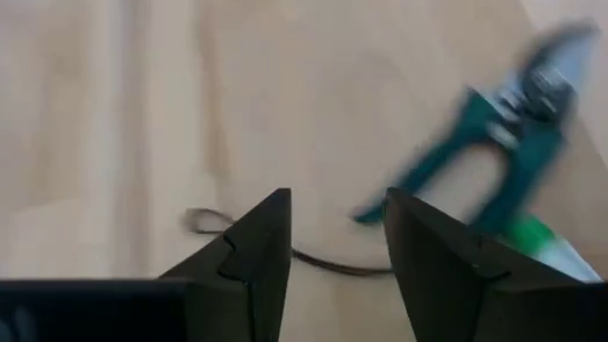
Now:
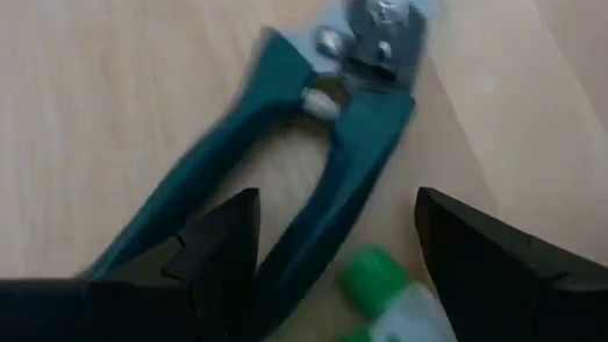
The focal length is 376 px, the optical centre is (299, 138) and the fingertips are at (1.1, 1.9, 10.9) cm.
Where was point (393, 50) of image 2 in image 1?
[554, 107]
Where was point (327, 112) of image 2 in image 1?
[510, 143]
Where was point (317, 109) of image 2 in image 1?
[504, 141]
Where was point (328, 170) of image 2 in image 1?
[511, 176]
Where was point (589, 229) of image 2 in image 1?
out of view
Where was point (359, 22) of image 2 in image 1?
[528, 88]
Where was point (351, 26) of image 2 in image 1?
[522, 89]
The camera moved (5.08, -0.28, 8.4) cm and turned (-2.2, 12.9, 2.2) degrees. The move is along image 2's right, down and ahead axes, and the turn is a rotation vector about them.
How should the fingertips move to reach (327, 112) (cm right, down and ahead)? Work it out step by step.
Match in image 1: (510, 143)
Lens distortion: small
Corrected for the turn = (510, 143) rotated by (2.2, -12.9, -2.2) degrees = (410, 123)
Parallax in x = 410 - 327 = 83 px
Pixels from centre = 410 - 299 = 111 px
Depth = (focal length · move right - pixels from centre · move ahead) / parallax = (376 · 5.08 - 111 · 8.4) / 83 = (1910.08 - 932.4) / 83 = 977.68 / 83 = 11.8 cm
Right of the camera = (x - centre x) · depth / focal length = (327 - 299) · 11.8 / 376 = 0.9 cm
Down from the camera = (y - centre y) · depth / focal length = (112 - 138) · 11.8 / 376 = -0.8 cm
Offset = (right, down, depth) - fingertips = (0.9, -0.8, 11.8) - (1.1, 1.9, 10.9) = (-0.2, -2.7, 0.9) cm
Between the fingers? no
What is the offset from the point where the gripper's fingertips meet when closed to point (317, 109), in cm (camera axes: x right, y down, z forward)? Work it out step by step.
Match in image 1: (504, 141)
Lens distortion: small
Corrected for the turn = (504, 141) rotated by (2.2, -12.9, -2.2) degrees = (405, 121)
Parallax in x = 405 - 317 = 88 px
Pixels from centre = 405 - 299 = 106 px
Depth = (focal length · move right - pixels from centre · move ahead) / parallax = (376 · 5.08 - 106 · 8.4) / 88 = (1910.08 - 890.4) / 88 = 1019.68 / 88 = 11.6 cm
Right of the camera = (x - centre x) · depth / focal length = (317 - 299) · 11.6 / 376 = 0.6 cm
Down from the camera = (y - centre y) · depth / focal length = (109 - 138) · 11.6 / 376 = -0.9 cm
Offset = (right, down, depth) - fingertips = (0.6, -0.9, 11.6) - (1.1, 1.9, 10.9) = (-0.5, -2.8, 0.7) cm
Between the fingers? no
